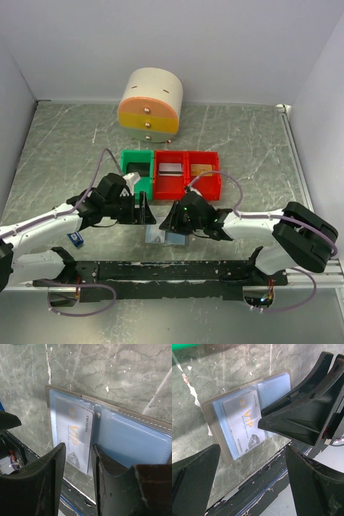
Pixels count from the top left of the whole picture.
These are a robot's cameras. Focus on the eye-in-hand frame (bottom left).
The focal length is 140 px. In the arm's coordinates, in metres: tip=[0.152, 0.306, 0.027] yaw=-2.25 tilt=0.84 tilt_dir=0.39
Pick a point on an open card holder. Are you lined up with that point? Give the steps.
Open card holder: at (135, 442)
Going straight down, the gripper lands at: (84, 442)
Offset right in the picture ≈ 0.052 m
Offset up in the picture ≈ 0.024 m
Picture right, in the arm's axes = (cos(yaw), sin(yaw)) = (cos(-2.25), sin(-2.25)) = (-0.628, -0.778)
Picture up, in the arm's axes = (-sin(yaw), cos(yaw)) = (0.778, -0.628)
Move = offset right × picture right + offset up × picture up = 0.052 × (-0.628, -0.778) + 0.024 × (0.778, -0.628) = (-0.014, -0.056) m
Goal = tip + move = (0.152, 0.306) + (-0.014, -0.056) = (0.138, 0.250) m
Length of the move = √((-0.014)² + (-0.056)²) = 0.058 m
Lined up (within 0.02 m)? 0.058 ≥ 0.02, so no
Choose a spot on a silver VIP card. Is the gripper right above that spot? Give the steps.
Silver VIP card: at (73, 428)
Going straight down, the gripper lands at: (84, 442)
Offset right in the picture ≈ -0.017 m
Offset up in the picture ≈ 0.011 m
Picture right, in the arm's axes = (cos(yaw), sin(yaw)) = (cos(-2.25), sin(-2.25)) = (-0.628, -0.778)
Picture up, in the arm's axes = (-sin(yaw), cos(yaw)) = (0.778, -0.628)
Move = offset right × picture right + offset up × picture up = -0.017 × (-0.628, -0.778) + 0.011 × (0.778, -0.628) = (0.019, 0.006) m
Goal = tip + move = (0.152, 0.306) + (0.019, 0.006) = (0.171, 0.312) m
Length of the move = √(0.019² + 0.006²) = 0.01992 m
Lined up (within 0.02 m)? 0.01992 < 0.02, so yes
